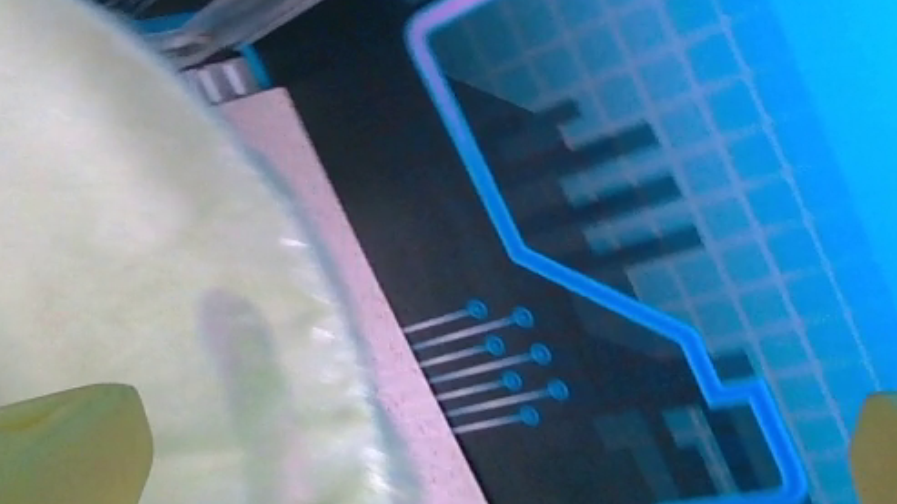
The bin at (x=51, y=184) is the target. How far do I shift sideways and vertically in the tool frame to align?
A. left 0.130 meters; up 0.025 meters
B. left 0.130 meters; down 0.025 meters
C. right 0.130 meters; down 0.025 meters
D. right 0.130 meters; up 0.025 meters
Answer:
B
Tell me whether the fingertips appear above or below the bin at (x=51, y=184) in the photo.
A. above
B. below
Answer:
B
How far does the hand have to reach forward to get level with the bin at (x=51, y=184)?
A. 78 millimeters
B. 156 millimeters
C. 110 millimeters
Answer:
C
